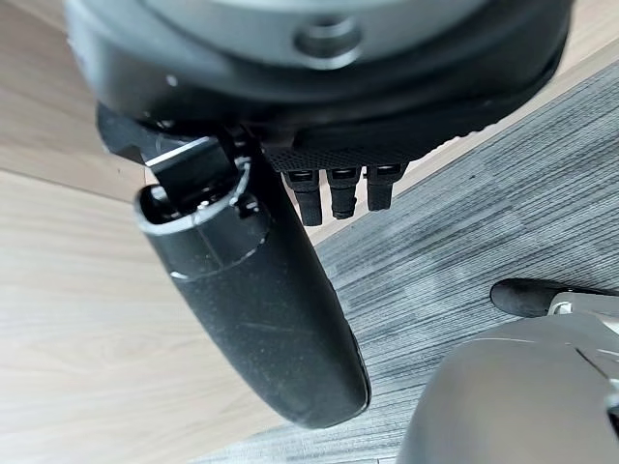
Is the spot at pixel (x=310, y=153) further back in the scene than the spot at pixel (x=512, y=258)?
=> no
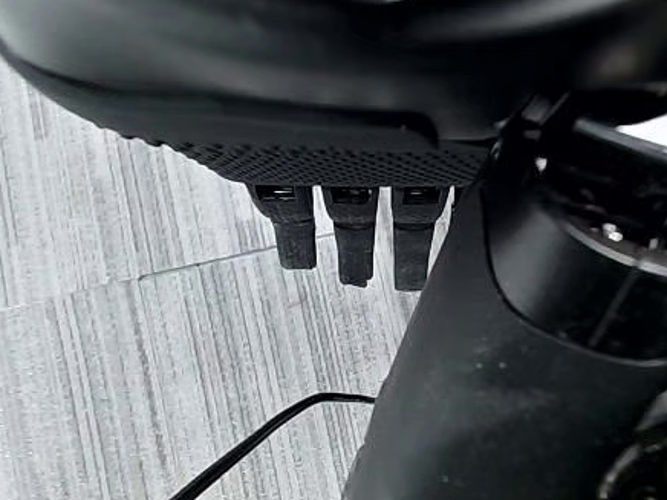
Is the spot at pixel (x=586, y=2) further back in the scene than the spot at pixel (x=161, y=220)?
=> no
